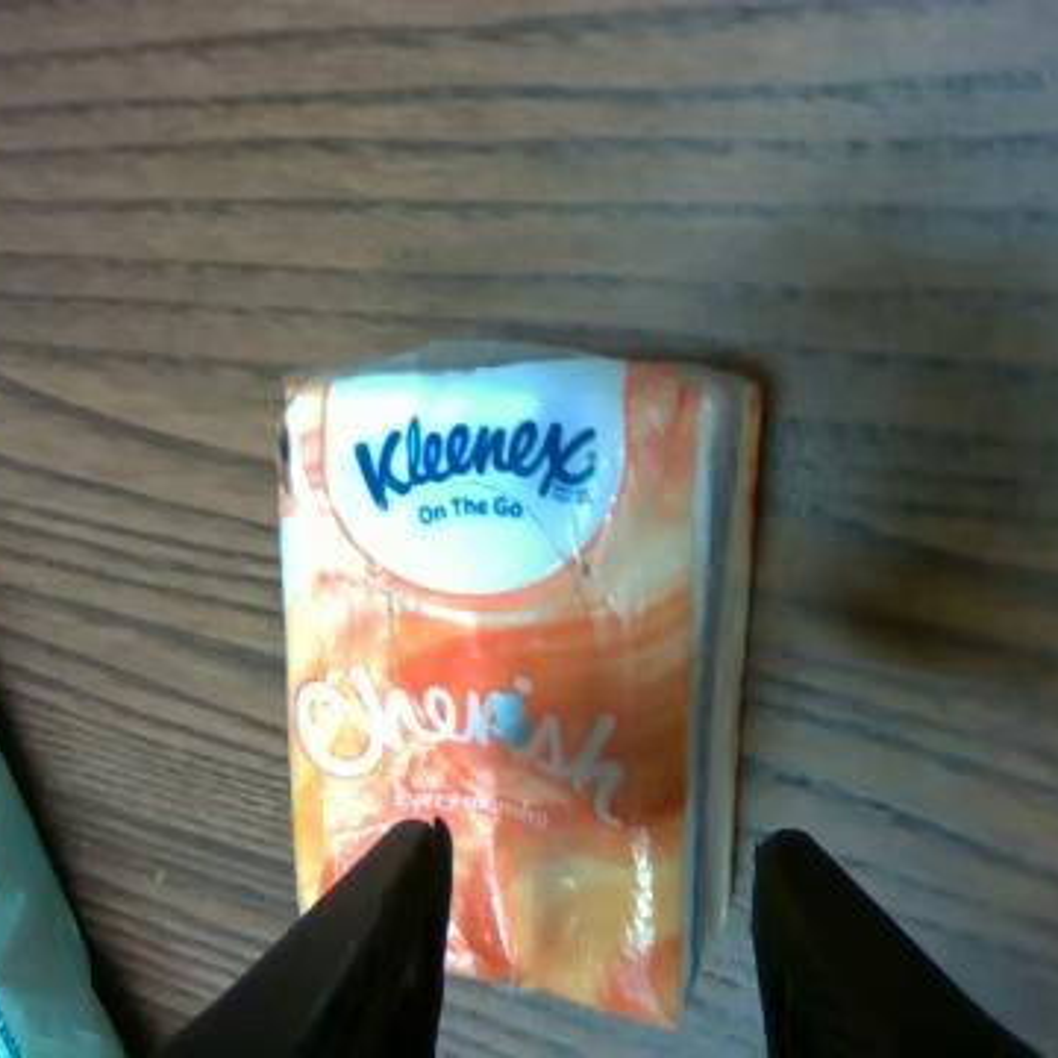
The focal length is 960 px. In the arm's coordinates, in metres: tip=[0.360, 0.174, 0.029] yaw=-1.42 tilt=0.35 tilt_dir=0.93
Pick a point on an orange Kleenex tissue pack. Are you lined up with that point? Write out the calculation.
Orange Kleenex tissue pack: at (515, 677)
Going straight down, the gripper lands at: (631, 827)
Gap right in the image: about -0.013 m
Gap up in the image: about 0.016 m
Image right, in the arm's axes = (cos(yaw), sin(yaw)) = (cos(-1.42), sin(-1.42)) = (0.150, -0.989)
Image up, in the arm's axes = (-sin(yaw), cos(yaw)) = (0.989, 0.150)
Move = gap right * image right + gap up * image up = -0.013 * (0.150, -0.989) + 0.016 * (0.989, 0.150) = (0.014, 0.015) m
New position = tip + move = (0.360, 0.174) + (0.014, 0.015) = (0.374, 0.189) m
Distance to move = sqrt(0.014^2 + 0.015^2) = 0.021 m
Lined up (within 0.02 m)? 0.021 >= 0.02, so no
